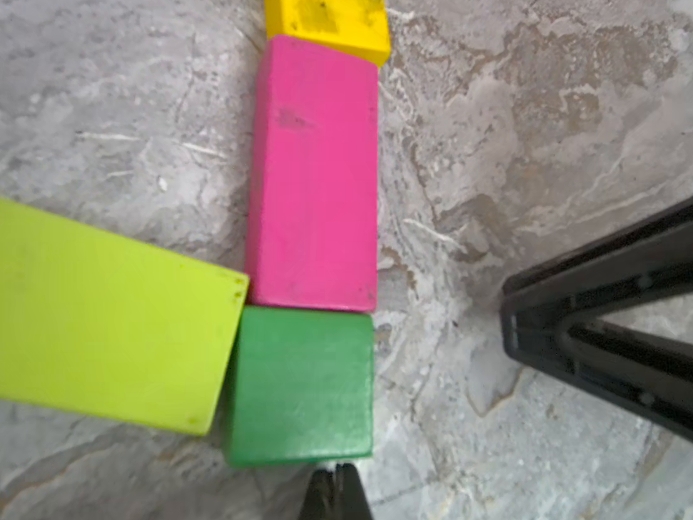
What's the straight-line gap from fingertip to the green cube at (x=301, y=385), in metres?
0.027 m from the fingertips.
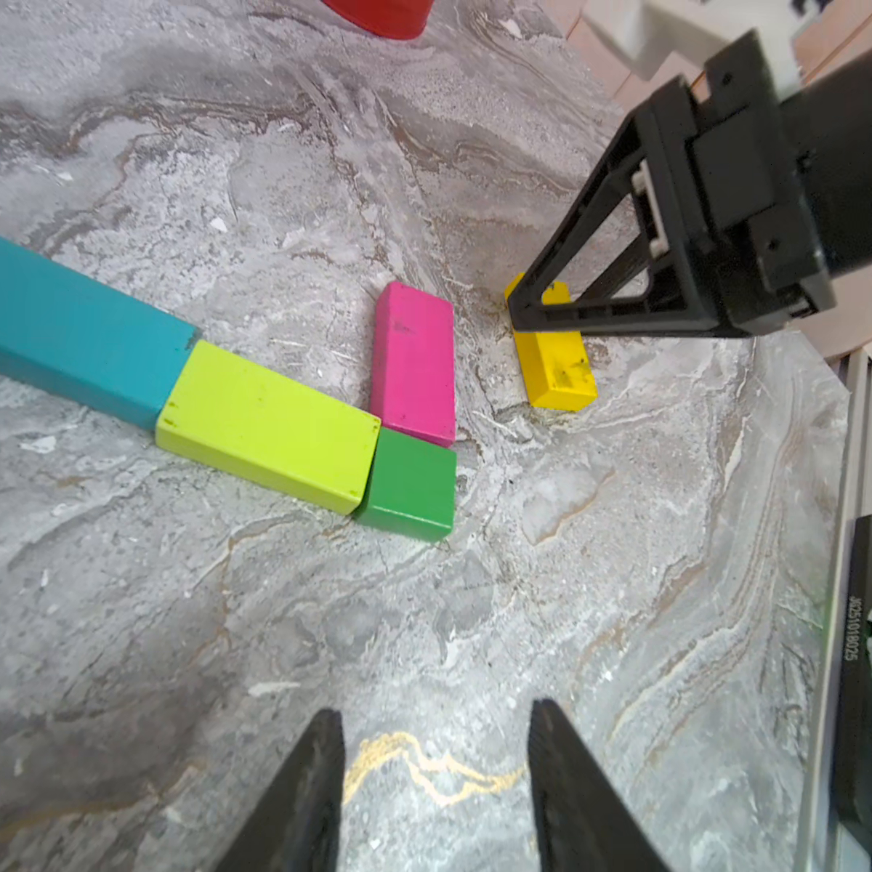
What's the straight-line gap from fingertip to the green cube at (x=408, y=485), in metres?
0.074 m from the fingertips.
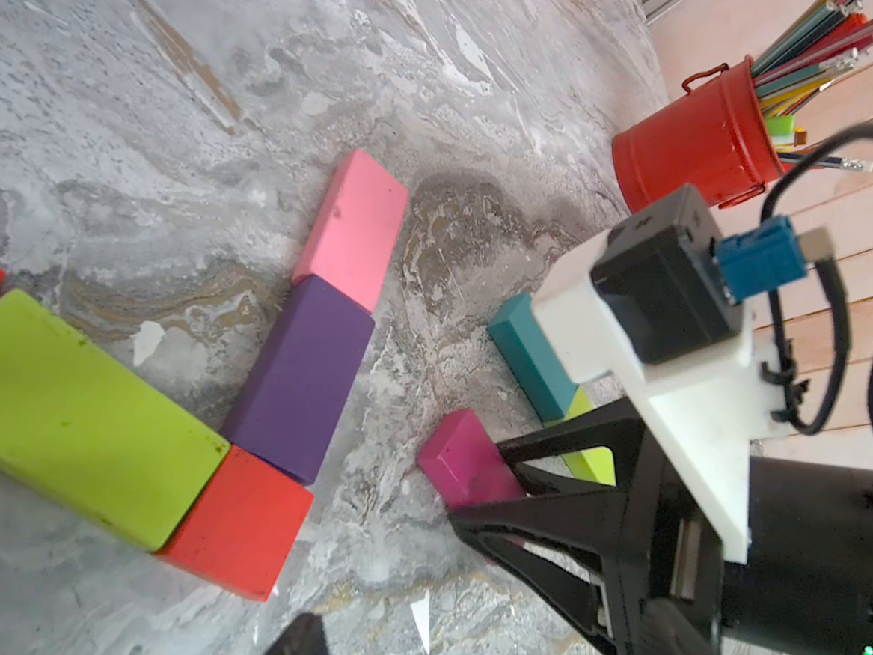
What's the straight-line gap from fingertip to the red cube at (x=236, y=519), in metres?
0.079 m from the fingertips.
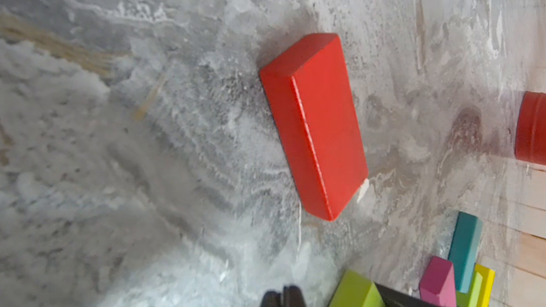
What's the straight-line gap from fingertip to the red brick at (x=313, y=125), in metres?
0.049 m from the fingertips.
